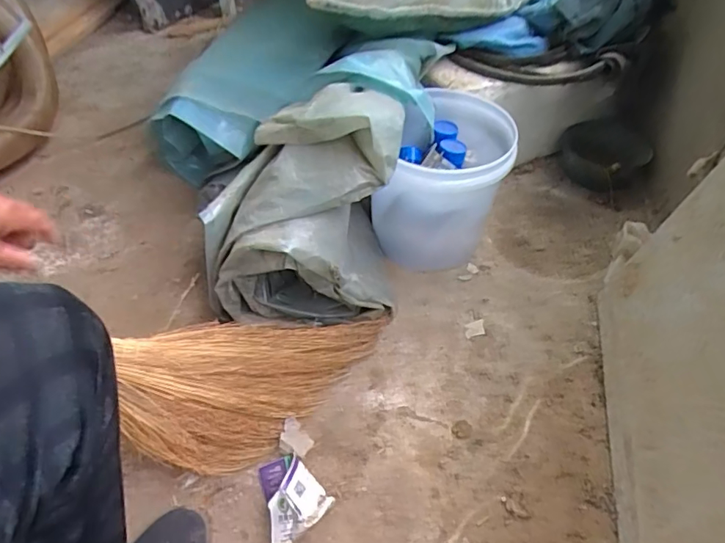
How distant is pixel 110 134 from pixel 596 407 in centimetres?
110.7

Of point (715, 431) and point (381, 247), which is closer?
point (715, 431)

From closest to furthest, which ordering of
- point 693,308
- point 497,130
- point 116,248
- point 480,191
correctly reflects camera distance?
1. point 693,308
2. point 480,191
3. point 497,130
4. point 116,248

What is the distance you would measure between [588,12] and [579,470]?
732mm

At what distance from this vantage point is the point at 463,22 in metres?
0.80

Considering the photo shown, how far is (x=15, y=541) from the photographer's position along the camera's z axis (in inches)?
13.23

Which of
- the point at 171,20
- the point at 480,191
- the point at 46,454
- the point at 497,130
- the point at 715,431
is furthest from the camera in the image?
the point at 171,20

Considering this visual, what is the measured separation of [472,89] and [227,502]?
742 mm

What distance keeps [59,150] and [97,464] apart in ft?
3.20

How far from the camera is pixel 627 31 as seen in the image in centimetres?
90.3

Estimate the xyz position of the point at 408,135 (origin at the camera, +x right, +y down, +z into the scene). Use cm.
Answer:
(7.8, -23.0, 85.9)

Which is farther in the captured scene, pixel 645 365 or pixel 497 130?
pixel 497 130

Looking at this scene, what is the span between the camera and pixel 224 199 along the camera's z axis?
0.73 metres

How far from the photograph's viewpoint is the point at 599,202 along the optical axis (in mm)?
1004

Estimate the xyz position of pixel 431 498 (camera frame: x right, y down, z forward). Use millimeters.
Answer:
(90, 296, 662)

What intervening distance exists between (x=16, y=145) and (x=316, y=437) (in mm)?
863

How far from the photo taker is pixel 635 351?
701mm

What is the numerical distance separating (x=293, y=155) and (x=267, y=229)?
0.11 m

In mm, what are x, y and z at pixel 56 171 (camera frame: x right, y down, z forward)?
(-678, -222, 1127)

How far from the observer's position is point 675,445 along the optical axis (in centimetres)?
57.5

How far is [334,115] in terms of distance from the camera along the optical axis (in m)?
0.65

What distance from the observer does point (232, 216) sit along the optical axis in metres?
0.73

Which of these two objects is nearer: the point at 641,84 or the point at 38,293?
the point at 38,293
